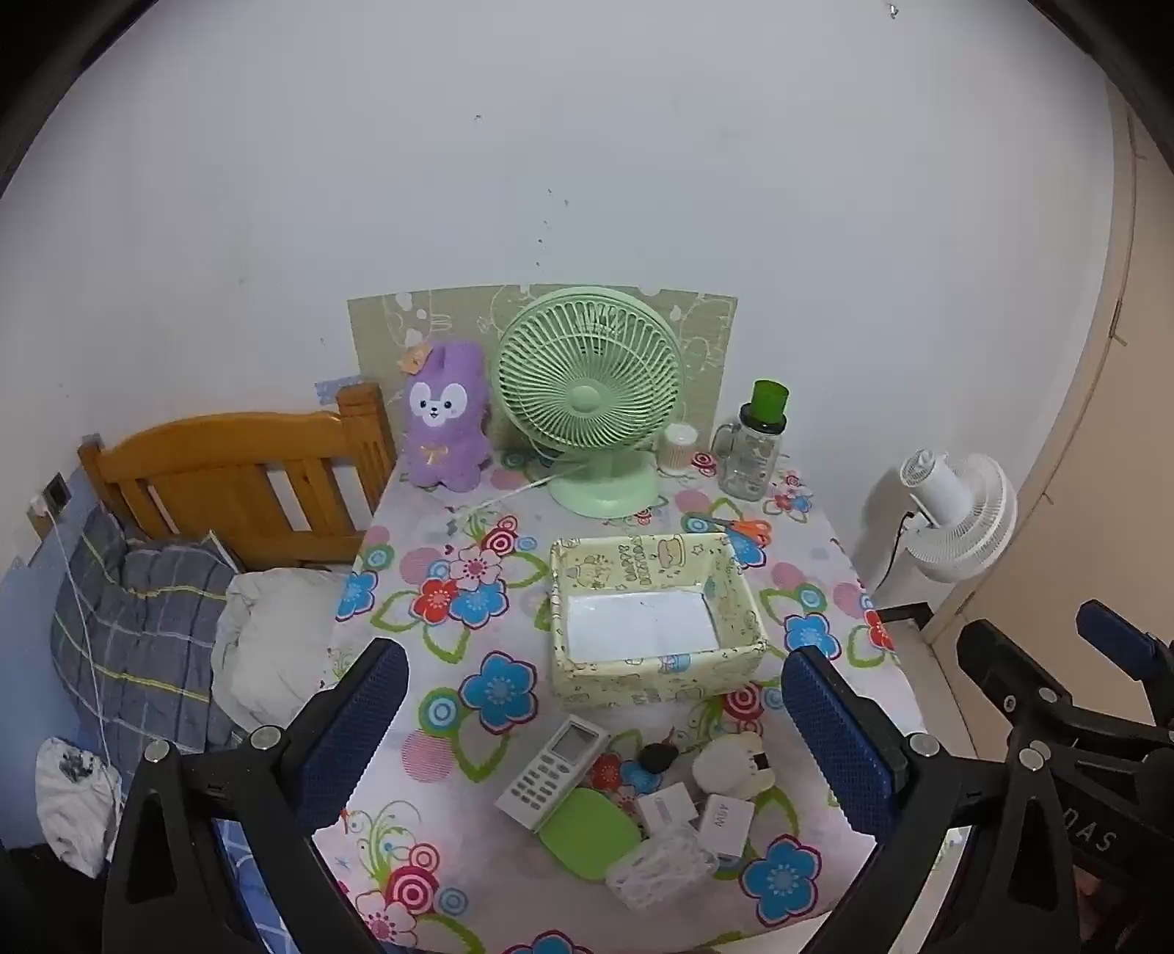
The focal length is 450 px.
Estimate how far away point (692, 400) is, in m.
0.73
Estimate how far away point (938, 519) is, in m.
0.72
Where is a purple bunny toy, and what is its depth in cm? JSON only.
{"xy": [446, 448], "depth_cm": 63.4}
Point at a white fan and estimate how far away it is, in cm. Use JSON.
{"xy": [968, 505], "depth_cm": 67.0}
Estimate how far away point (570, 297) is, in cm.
41.7
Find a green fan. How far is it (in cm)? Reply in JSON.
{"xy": [585, 365], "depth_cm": 45.1}
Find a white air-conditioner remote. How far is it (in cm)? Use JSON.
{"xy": [572, 750], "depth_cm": 37.8}
